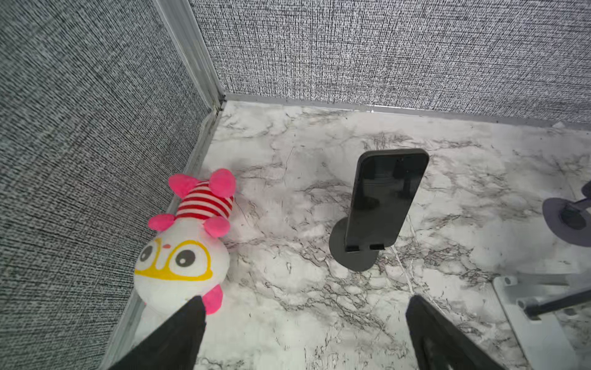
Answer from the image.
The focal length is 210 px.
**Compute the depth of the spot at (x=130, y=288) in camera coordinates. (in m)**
0.368 m or so.

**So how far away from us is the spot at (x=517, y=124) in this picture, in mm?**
It's roughly 465 mm from the lens.

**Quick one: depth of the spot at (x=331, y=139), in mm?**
Maybe 448 mm.

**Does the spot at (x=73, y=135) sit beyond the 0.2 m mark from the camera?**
Yes

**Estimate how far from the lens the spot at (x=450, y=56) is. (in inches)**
About 16.3 in from the camera.

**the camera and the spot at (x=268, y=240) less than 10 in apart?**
No

